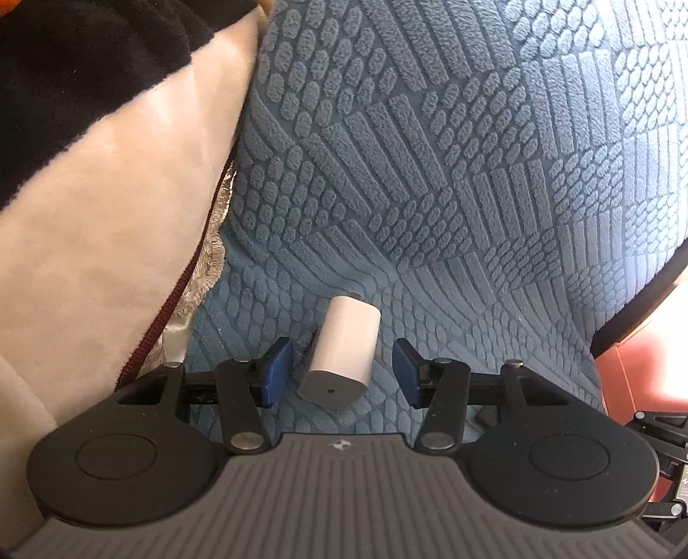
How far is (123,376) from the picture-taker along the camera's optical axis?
76mm

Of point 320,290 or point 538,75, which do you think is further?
point 320,290

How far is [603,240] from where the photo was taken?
0.194 m

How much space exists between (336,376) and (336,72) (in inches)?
5.28

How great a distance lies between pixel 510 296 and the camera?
24.9cm

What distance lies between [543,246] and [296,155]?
0.623ft

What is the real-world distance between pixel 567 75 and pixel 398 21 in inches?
3.68

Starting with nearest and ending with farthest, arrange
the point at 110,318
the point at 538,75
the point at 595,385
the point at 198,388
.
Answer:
the point at 110,318
the point at 198,388
the point at 538,75
the point at 595,385

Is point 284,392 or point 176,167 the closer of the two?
point 176,167

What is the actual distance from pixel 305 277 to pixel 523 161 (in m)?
0.155

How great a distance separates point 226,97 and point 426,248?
0.159 metres

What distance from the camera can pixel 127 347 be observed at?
0.076 m

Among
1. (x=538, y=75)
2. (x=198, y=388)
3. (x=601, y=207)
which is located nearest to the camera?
(x=198, y=388)

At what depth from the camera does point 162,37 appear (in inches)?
2.51

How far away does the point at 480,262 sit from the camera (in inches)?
8.96

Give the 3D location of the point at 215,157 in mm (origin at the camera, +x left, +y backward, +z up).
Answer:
(52, -118, 46)

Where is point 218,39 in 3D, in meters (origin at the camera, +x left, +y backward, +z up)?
(0.047, -0.090, 0.086)

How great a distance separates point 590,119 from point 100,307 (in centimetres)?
23.4

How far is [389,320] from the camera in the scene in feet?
0.680

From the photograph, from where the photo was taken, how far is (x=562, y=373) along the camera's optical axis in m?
0.230

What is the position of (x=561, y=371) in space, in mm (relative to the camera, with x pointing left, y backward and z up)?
(-198, -231, -92)

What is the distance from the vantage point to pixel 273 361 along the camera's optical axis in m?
0.109

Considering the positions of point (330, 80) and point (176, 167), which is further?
point (330, 80)
